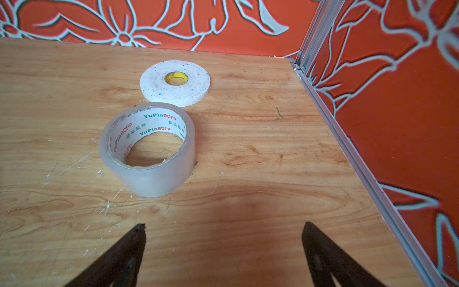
How far must you still advance to be level with the white tape roll at 153,180?
To be level with the white tape roll at 153,180, the gripper must still advance 0.060 metres.
The white tape roll at 153,180 - right of the hand or not?
no
